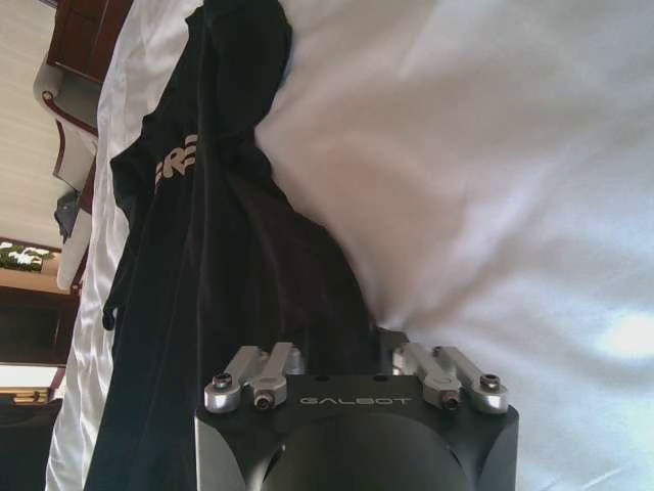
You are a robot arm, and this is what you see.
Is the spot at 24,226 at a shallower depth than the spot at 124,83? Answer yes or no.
No.
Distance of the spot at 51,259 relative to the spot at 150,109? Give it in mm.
4885 millimeters.
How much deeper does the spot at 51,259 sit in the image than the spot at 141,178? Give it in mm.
4087 millimeters.
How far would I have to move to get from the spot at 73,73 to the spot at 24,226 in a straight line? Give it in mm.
1936 millimeters.
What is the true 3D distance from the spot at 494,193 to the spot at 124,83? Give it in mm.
1098 millimeters.
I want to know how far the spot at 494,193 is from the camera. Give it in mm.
190 millimeters.
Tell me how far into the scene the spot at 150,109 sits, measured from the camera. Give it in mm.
751 millimeters.
